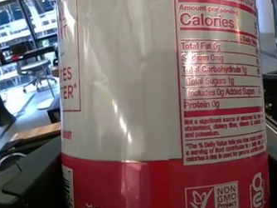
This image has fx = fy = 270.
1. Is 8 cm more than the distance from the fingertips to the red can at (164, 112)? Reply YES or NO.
YES
